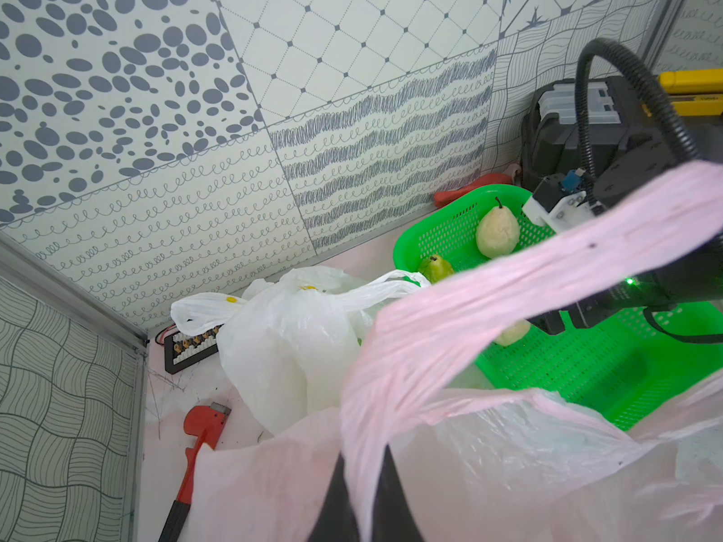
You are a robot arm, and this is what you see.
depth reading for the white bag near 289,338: 32.2 centimeters.
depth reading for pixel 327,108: 47.0 centimeters.
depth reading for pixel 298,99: 44.5 centimeters.
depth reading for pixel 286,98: 43.8 centimeters.
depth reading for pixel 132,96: 37.2 centimeters.
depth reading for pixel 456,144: 61.1 centimeters.
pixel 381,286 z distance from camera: 35.1 centimeters.
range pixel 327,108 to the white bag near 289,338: 33.7 centimeters.
